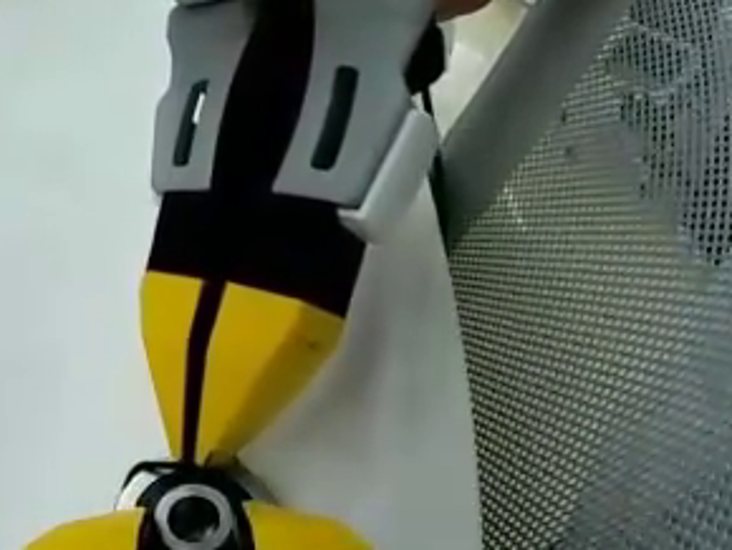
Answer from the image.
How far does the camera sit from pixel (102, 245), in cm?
20.3
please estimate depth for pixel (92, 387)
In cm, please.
15.6
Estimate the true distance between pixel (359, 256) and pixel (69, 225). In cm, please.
15.4
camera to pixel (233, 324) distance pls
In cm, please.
11.8
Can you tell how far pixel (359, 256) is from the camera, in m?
0.124
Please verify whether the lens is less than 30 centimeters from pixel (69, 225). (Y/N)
Y
